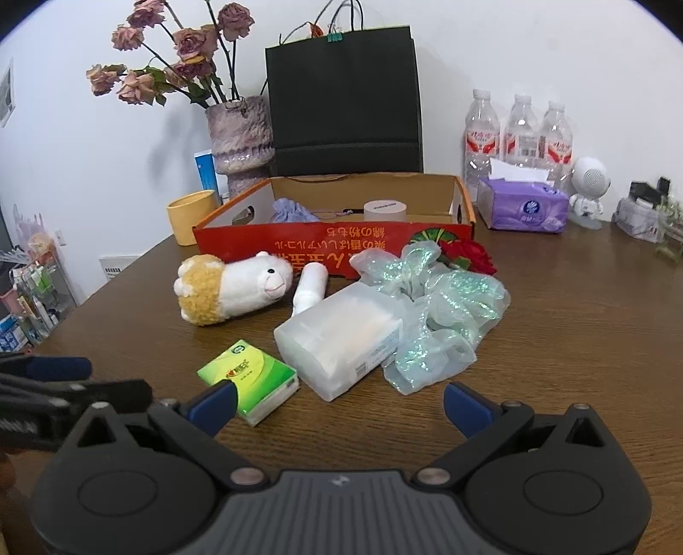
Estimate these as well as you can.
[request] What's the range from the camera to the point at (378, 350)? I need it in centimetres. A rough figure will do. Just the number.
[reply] 22
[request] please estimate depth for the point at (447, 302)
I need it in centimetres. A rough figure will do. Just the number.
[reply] 22
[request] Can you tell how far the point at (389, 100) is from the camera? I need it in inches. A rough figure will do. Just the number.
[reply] 16
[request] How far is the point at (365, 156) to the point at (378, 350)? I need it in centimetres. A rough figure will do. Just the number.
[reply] 38
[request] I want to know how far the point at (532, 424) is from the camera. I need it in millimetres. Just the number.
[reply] 76
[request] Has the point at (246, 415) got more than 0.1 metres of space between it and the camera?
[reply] Yes
